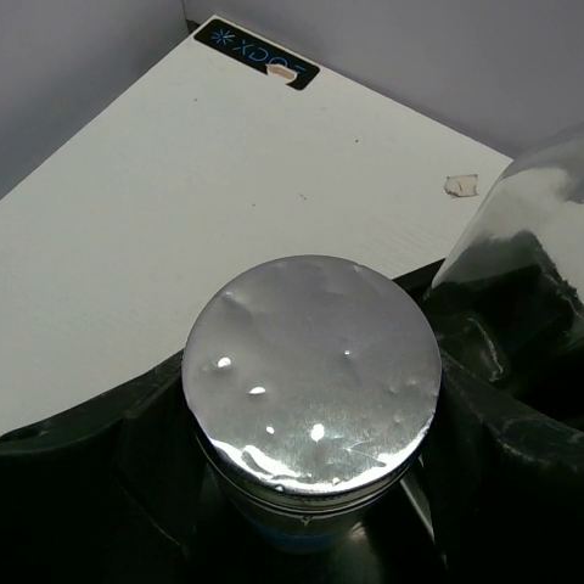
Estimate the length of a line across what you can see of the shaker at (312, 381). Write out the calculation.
Actual span ≈ 5.9 cm
Edges: (217, 474), (404, 292)
Span in pixels = √((404 - 217)² + (474 - 292)²) = 261 px
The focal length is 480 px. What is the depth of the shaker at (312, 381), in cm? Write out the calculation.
Depth = focal length · actual span / span in pixels = 480 · 5.9 / 261 = 10.9 cm
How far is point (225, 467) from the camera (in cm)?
9.7
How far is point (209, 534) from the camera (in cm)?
24.6
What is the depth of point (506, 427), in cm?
7.9
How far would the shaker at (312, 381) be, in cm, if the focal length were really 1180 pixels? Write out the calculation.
Depth = focal length · actual span / span in pixels = 1180 · 5.9 / 261 = 26.7 cm
